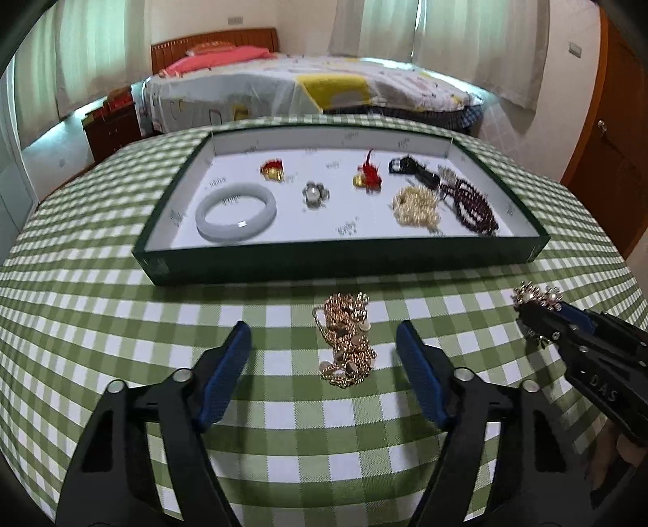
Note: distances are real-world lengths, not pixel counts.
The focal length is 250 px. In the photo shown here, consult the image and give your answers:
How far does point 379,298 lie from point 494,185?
0.664 ft

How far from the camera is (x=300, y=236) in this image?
179 mm

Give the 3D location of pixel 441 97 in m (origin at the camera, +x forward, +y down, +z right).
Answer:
(0.833, -0.730, 0.521)

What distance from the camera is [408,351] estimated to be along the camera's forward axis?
0.099m

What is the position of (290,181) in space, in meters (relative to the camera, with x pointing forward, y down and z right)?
(0.228, -0.078, -0.032)

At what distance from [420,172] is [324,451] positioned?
0.848 feet

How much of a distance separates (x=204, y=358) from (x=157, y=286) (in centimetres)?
9.4

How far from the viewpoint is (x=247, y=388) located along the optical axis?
10.8 centimetres

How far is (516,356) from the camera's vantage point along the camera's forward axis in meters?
0.119

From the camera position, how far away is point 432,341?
0.129m

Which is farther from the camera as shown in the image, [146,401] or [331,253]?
[331,253]

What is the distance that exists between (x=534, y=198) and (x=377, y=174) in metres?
0.278

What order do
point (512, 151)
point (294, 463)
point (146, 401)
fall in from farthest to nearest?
point (512, 151), point (294, 463), point (146, 401)

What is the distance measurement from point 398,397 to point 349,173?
0.210 meters

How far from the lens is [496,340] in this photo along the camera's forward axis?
0.128 m

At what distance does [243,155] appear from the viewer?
0.266 metres

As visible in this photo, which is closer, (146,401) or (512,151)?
(146,401)

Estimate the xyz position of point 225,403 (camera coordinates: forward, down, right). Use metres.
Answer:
(0.074, 0.050, -0.035)

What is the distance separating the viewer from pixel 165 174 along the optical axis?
0.807 ft

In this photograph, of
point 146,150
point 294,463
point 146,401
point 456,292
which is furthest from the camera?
point 146,150

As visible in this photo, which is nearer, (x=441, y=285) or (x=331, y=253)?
(x=331, y=253)

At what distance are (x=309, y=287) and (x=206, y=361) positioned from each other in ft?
0.268

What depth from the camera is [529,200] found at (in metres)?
0.264
